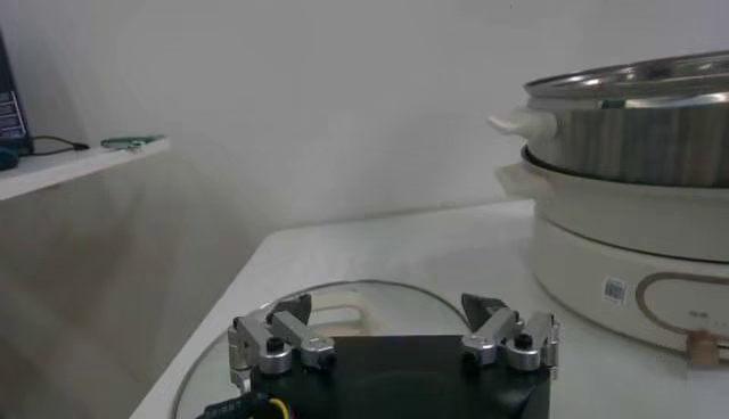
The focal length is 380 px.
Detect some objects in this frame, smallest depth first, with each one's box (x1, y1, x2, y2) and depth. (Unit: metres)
stainless steel steamer pot: [490, 51, 729, 188], 0.252 m
white electric cooker: [489, 51, 729, 365], 0.279 m
glass pot lid: [172, 280, 468, 419], 0.333 m

